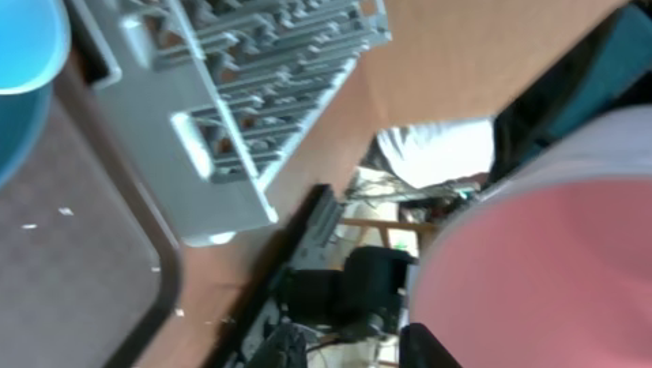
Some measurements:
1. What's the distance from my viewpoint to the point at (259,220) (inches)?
about 14.4 inches
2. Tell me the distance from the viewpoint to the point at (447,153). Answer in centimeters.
about 121.5 centimeters
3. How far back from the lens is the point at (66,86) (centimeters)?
about 31.3 centimeters
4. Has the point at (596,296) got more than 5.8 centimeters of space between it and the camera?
yep
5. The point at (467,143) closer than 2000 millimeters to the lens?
yep
